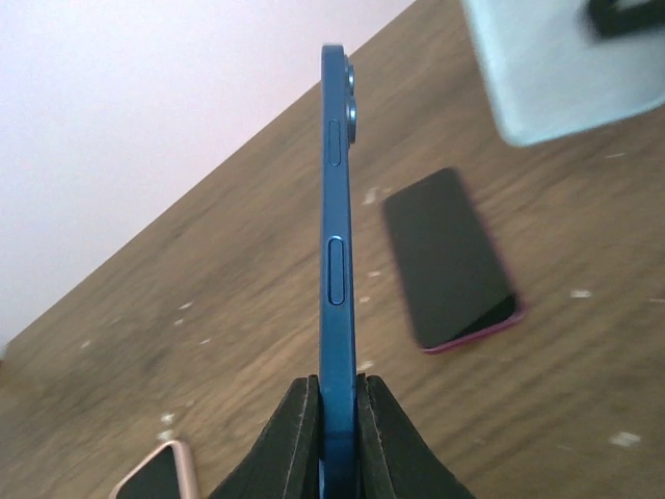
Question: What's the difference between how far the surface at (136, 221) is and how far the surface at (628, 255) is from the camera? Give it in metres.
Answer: 0.394 m

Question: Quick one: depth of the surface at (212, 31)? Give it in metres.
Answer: 0.510 m

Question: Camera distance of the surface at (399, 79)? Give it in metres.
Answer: 0.473 m

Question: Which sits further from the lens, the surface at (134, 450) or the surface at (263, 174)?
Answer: the surface at (263, 174)

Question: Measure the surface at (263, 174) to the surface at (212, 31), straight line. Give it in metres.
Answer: 0.190 m

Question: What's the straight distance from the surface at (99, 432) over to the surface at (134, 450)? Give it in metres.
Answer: 0.070 m

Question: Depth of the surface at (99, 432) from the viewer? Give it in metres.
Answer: 0.401 m

